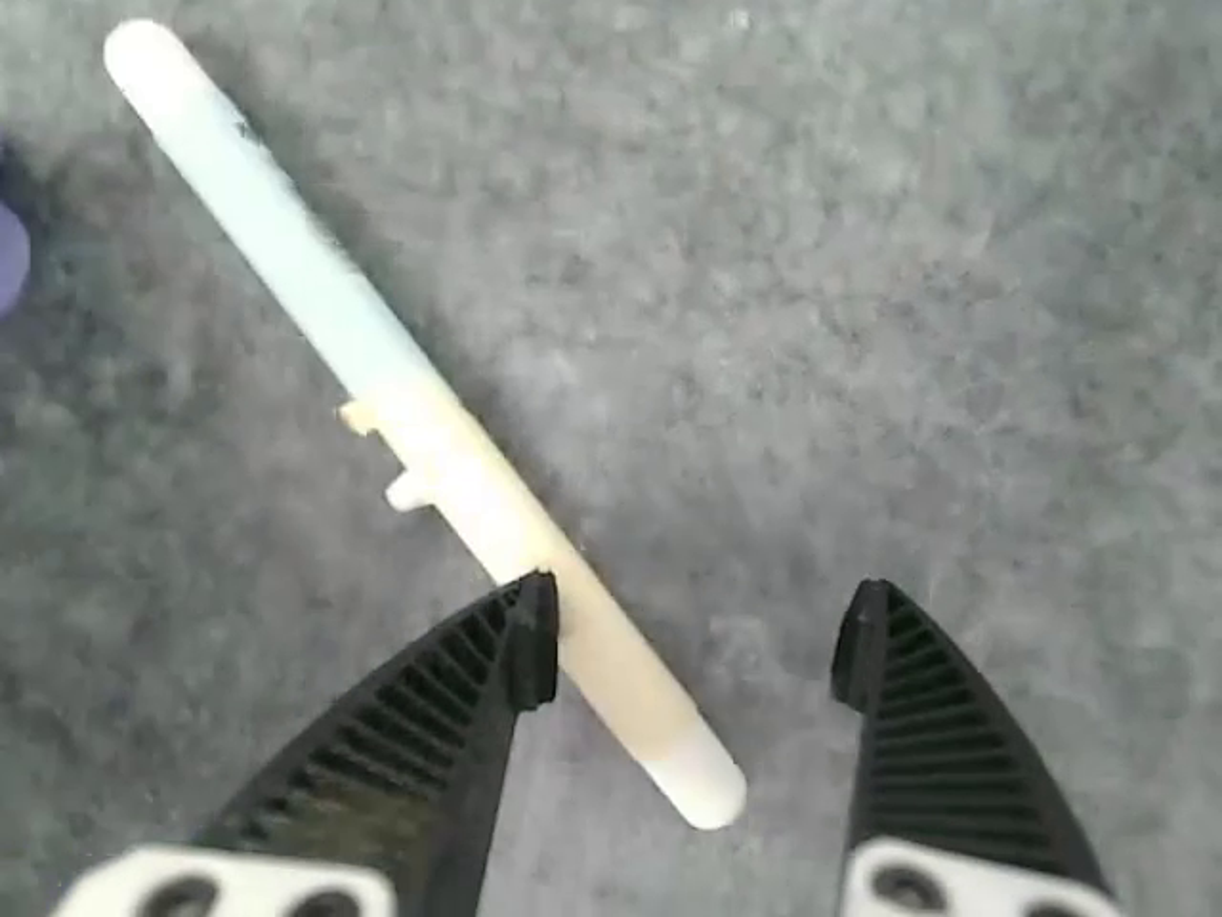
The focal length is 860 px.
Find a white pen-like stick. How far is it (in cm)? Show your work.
Pixel: (461, 472)
Edges: (109, 39), (715, 826)
Apparent span = √((715 − 109)² + (826 − 39)²) = 993 px
True span ≈ 14.7 cm
Distance from the camera = focal length × true span / apparent span = 860 × 14.7 / 993 = 12.7 cm
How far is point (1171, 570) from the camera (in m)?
0.131
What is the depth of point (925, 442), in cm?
13.1
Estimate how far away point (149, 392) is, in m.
0.132
